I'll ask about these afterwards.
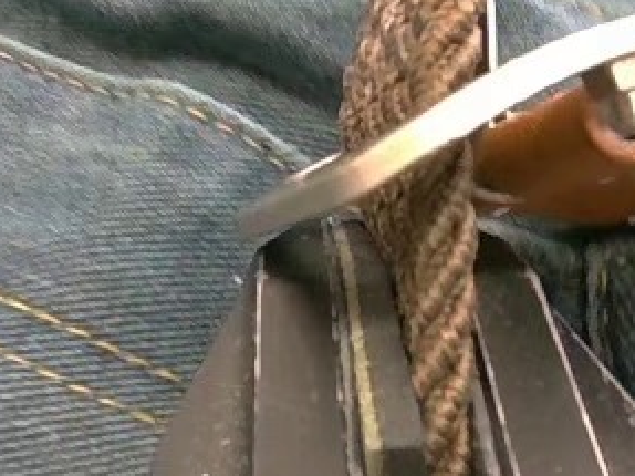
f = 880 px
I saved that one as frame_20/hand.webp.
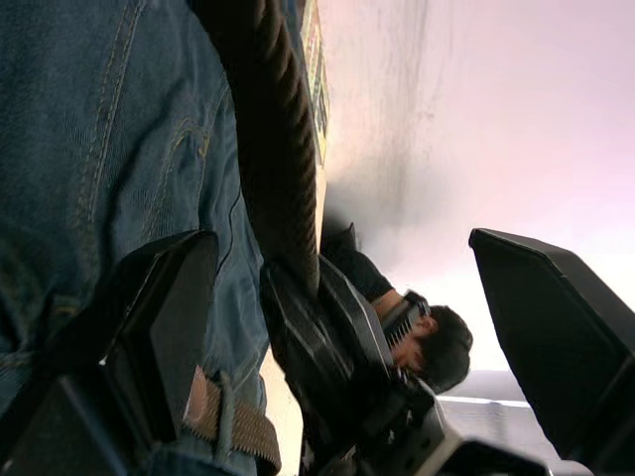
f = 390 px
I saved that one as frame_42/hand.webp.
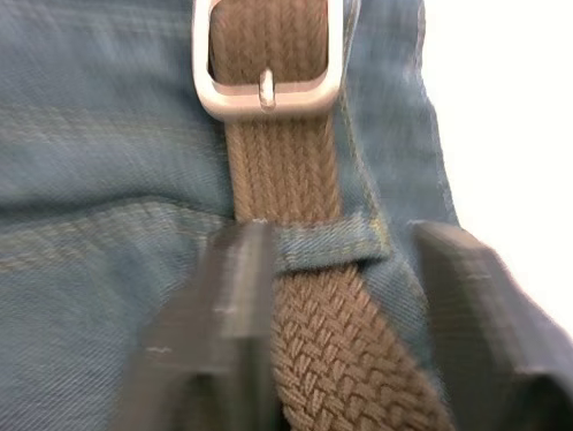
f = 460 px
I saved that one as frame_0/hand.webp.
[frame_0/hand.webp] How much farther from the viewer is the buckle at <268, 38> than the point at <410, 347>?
2.0 cm
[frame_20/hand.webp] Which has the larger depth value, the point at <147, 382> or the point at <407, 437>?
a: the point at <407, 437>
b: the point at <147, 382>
b: the point at <147, 382>
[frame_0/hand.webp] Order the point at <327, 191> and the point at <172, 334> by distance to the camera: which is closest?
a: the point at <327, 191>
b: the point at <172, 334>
b: the point at <172, 334>
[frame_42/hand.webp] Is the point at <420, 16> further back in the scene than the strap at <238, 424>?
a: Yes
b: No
a: Yes
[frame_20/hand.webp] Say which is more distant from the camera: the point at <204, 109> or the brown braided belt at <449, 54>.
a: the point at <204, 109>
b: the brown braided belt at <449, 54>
a: the point at <204, 109>
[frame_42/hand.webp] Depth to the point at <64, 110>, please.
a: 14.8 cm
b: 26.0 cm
a: 14.8 cm
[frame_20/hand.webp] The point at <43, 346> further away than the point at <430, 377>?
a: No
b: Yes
b: Yes
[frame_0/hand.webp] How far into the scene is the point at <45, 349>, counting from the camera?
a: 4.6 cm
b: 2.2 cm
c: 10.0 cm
c: 10.0 cm
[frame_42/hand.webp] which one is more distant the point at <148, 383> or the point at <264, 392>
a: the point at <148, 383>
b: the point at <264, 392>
b: the point at <264, 392>
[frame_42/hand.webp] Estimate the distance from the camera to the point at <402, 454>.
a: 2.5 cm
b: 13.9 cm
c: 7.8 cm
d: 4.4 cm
b: 13.9 cm
